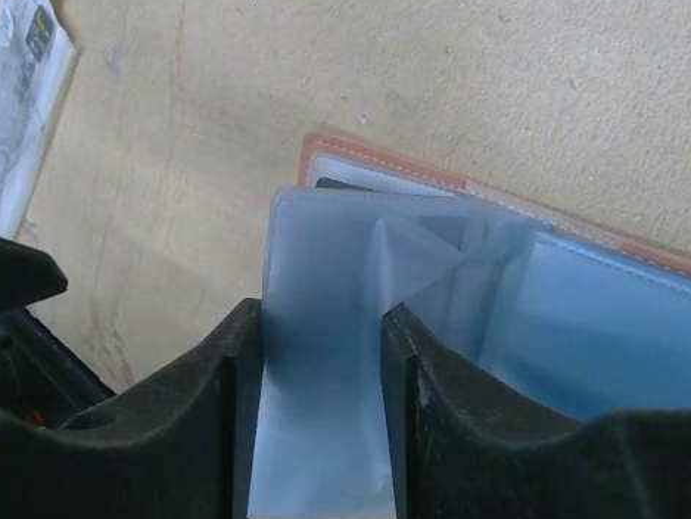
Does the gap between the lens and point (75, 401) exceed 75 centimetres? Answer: no
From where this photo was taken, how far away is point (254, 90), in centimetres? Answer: 21 centimetres
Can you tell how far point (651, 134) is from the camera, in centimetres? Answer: 13 centimetres
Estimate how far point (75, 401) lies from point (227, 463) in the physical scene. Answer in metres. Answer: 0.30 metres
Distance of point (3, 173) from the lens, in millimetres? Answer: 355 millimetres
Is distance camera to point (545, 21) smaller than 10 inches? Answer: yes
